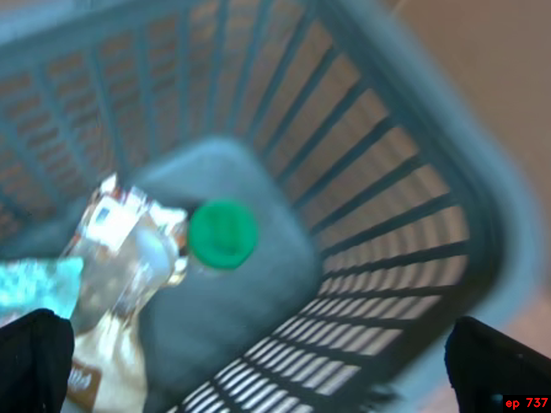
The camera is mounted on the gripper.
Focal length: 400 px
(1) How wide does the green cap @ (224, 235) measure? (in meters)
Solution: 0.069 meters.
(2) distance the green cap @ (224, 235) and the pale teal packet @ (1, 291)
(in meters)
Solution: 0.212 meters.
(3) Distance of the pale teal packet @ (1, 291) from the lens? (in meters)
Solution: 0.367 meters.
